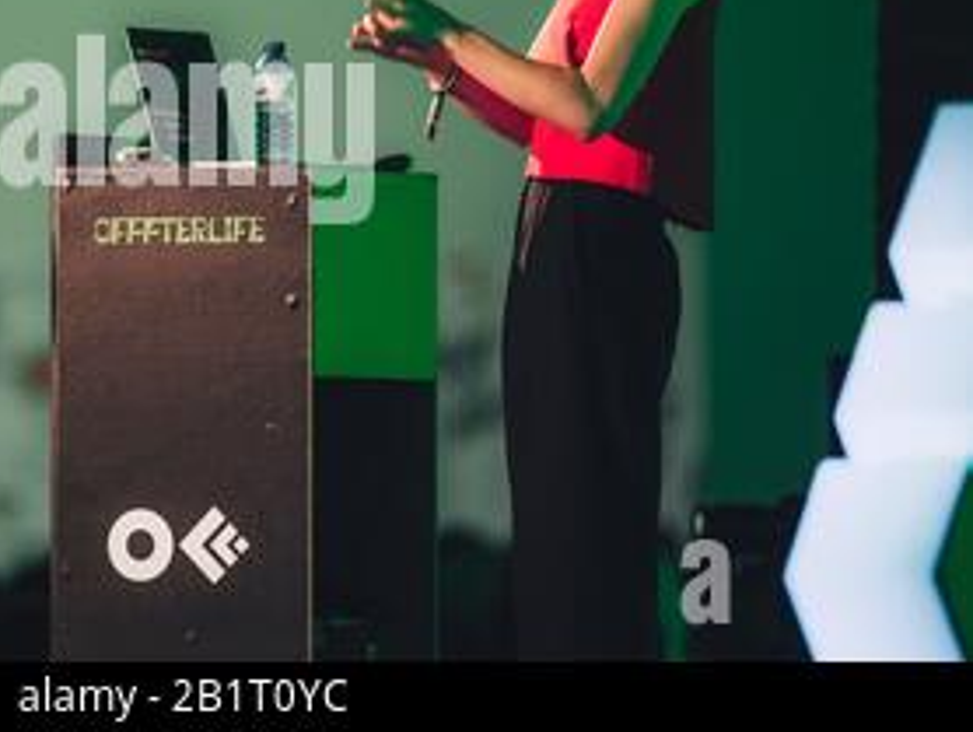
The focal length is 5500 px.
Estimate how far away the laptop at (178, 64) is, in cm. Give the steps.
Opposite edges: (148, 26), (183, 166)
Actual size: about 23.1 cm
Apparent size = sqrt((183 - 148)^2 + (166 - 26)^2) = 144 px
Depth = focal length * actual size / apparent size = 5500 * 23.1 / 144 = 882.3 cm
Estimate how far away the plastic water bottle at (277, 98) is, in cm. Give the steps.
Opposite edges: (273, 40), (276, 170)
Actual size: about 21.4 cm
Apparent size = sqrt((276 - 273)^2 + (170 - 40)^2) = 130 px
Depth = focal length * actual size / apparent size = 5500 * 21.4 / 130 = 905.4 cm
